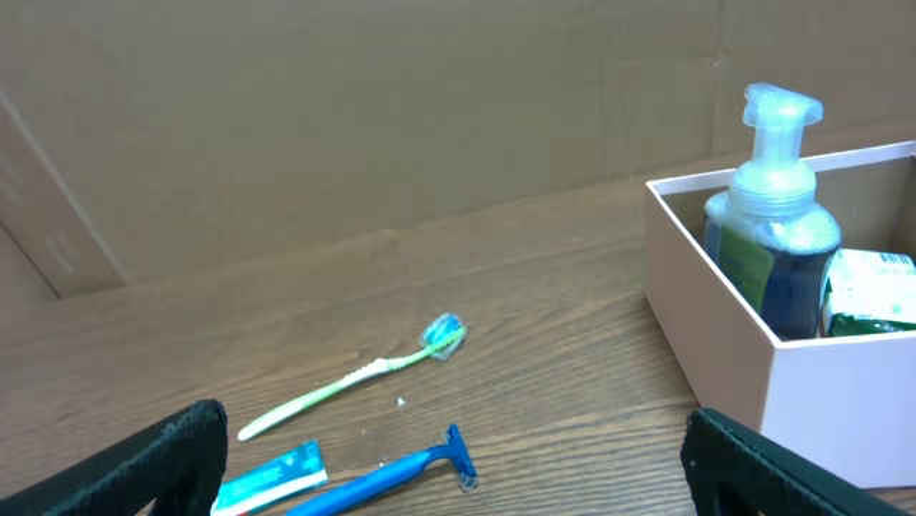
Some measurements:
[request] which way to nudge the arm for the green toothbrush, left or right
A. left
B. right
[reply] A. left
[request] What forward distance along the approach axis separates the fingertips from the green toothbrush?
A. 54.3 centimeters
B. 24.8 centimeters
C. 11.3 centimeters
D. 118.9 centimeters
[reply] B. 24.8 centimeters
